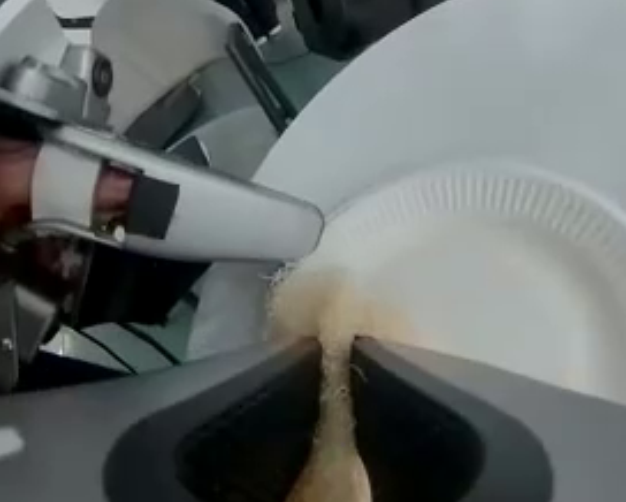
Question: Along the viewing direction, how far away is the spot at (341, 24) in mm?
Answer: 721

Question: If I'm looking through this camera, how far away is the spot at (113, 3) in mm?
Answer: 640

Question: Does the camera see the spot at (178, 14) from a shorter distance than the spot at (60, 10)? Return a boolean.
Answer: True

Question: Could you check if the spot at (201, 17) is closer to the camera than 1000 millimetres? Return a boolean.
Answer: True

